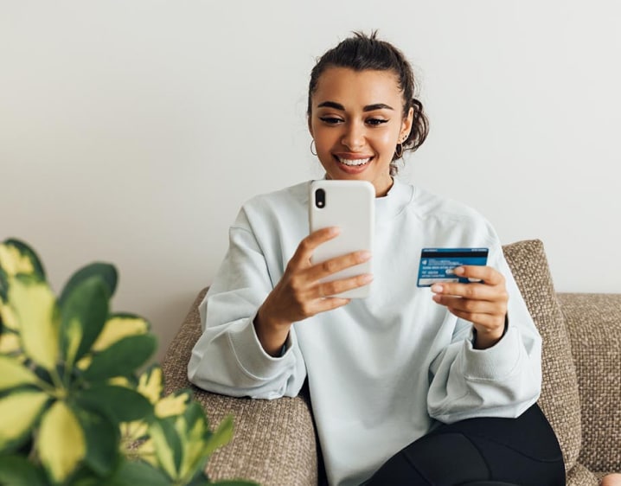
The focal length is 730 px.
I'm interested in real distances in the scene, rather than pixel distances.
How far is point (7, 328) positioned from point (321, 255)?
2.41 feet

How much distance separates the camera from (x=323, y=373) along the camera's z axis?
137cm

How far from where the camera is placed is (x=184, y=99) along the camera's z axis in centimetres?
179

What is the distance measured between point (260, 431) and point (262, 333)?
16cm

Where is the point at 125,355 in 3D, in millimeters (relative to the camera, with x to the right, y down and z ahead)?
(-109, 67, 433)

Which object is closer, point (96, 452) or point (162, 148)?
point (96, 452)

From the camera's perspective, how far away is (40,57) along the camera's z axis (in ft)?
5.92

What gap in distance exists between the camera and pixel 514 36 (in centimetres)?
173

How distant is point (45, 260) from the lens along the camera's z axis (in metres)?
1.97

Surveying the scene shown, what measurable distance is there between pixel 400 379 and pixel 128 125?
0.94 metres

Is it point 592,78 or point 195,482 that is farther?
point 592,78

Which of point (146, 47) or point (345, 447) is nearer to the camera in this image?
point (345, 447)

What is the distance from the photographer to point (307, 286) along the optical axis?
1097 mm

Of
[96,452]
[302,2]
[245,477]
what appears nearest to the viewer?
[96,452]

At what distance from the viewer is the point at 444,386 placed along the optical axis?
1.34 meters

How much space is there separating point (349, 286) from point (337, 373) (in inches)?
13.1

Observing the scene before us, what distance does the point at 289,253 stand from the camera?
1.39 meters

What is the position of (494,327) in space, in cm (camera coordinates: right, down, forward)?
(30, 14, 119)

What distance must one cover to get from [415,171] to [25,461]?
1504 millimetres

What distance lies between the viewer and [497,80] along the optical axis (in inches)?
69.2

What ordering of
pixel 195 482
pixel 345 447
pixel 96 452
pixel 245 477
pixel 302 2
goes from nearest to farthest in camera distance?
pixel 96 452 < pixel 195 482 < pixel 245 477 < pixel 345 447 < pixel 302 2

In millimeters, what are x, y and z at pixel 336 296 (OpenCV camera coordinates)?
(41, 86, 1187)

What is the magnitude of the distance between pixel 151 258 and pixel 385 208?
759 millimetres
